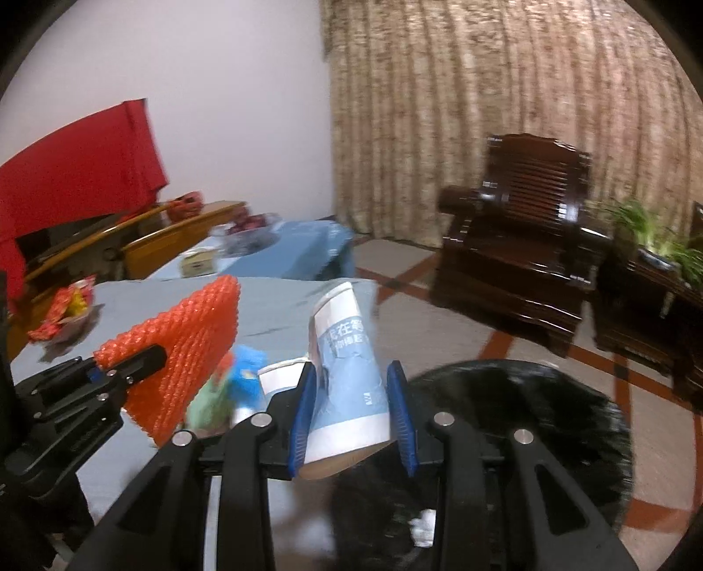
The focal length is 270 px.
> Is the spot at pixel (x=542, y=265) located more distant from the camera compared to the flattened blue-and-white paper cup? Answer yes or no. Answer NOT_FOUND if you can't see it.
yes
> Point to a dark wooden armchair, then give the depth in centimetres. Answer NOT_FOUND if you can't see it.
(x=519, y=246), 122.4 centimetres
> Tell me how far into the scene the black bin at (x=549, y=422) sits, measured from the camera. Measure in centimetres. Number only. Answer NOT_FOUND if you can't see it.
27.1
